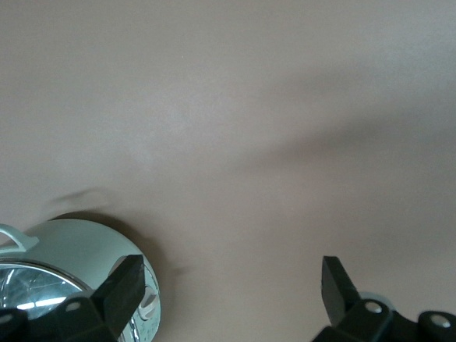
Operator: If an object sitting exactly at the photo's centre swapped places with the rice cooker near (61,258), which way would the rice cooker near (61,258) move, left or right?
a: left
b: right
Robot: b
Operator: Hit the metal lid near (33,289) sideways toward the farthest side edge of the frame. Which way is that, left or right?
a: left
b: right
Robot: b
